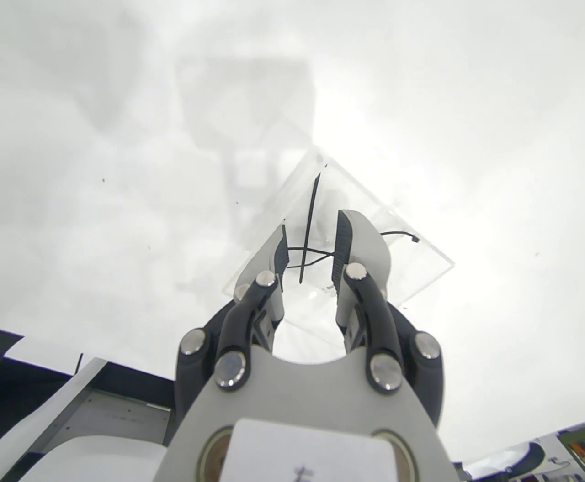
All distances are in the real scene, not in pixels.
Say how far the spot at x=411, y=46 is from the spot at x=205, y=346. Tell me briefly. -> approx 15.9 cm
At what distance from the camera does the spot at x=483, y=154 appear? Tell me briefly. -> 12.7 cm or so.
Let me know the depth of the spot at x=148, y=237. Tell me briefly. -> 13.9 cm.
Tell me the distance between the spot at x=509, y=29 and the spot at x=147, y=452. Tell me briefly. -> Approximately 49.5 cm.
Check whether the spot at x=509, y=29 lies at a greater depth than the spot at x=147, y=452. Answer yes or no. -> No.
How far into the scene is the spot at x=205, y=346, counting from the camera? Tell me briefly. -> It's about 7.0 cm away.
